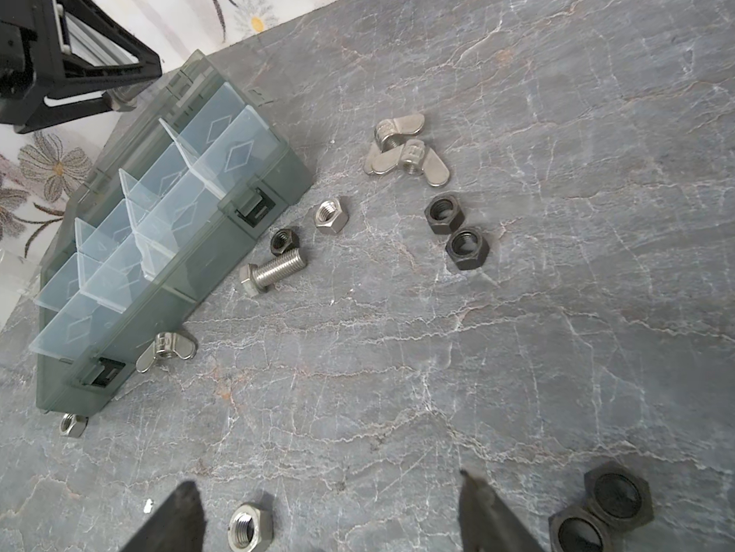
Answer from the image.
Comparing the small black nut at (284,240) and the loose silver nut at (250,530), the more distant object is the small black nut.
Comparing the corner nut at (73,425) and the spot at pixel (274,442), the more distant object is the corner nut at (73,425).
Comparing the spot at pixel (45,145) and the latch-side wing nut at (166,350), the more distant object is the spot at pixel (45,145).
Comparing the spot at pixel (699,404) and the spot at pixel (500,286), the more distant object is the spot at pixel (500,286).
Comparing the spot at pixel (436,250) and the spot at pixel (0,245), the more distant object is the spot at pixel (0,245).
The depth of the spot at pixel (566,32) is 279 millimeters.
